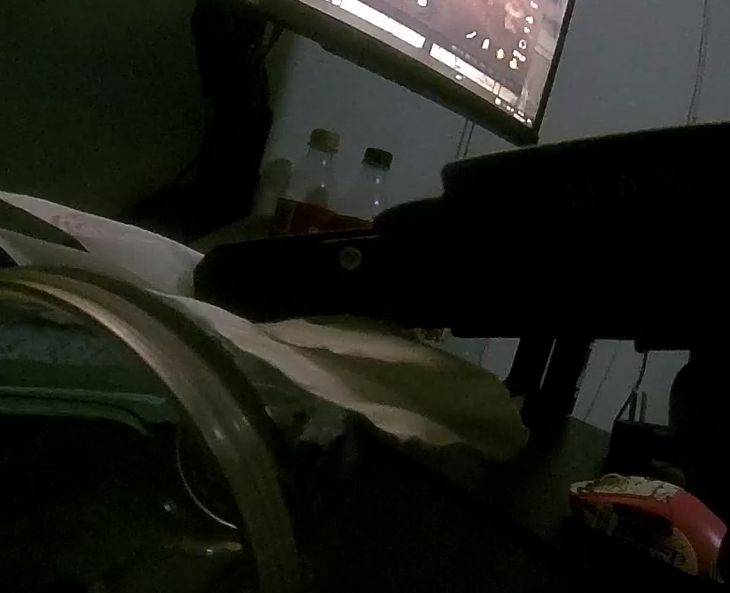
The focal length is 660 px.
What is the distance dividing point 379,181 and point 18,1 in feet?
1.331

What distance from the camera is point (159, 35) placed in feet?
1.873

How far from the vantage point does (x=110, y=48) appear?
54.5 centimetres

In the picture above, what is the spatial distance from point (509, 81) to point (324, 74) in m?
0.253

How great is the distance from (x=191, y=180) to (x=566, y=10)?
38.8 cm

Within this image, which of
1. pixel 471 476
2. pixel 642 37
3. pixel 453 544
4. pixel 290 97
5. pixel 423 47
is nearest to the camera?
pixel 453 544

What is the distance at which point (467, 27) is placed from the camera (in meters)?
0.470

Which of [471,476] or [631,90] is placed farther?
[631,90]

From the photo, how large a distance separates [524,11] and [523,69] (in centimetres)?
5.1

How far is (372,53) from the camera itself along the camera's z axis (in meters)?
0.432

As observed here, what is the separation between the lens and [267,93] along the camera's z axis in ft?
1.999

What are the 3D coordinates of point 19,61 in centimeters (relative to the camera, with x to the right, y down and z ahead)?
(-29.3, -22.4, 49.9)

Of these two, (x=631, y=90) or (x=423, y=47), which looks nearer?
(x=423, y=47)

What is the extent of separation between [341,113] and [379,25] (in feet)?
0.971

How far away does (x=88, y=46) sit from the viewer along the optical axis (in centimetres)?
53.3

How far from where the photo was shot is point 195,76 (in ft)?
1.982

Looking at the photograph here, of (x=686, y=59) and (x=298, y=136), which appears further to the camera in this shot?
(x=686, y=59)

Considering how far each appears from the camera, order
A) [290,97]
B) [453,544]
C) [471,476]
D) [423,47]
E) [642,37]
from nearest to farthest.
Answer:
[453,544] < [471,476] < [423,47] < [290,97] < [642,37]

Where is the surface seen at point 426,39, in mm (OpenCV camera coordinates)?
(47, -189, 451)

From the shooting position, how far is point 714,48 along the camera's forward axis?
1.152m

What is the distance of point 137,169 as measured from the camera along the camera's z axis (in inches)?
23.09

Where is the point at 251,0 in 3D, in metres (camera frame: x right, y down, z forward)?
(-0.063, -0.183, 0.365)

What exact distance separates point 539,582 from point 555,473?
218mm
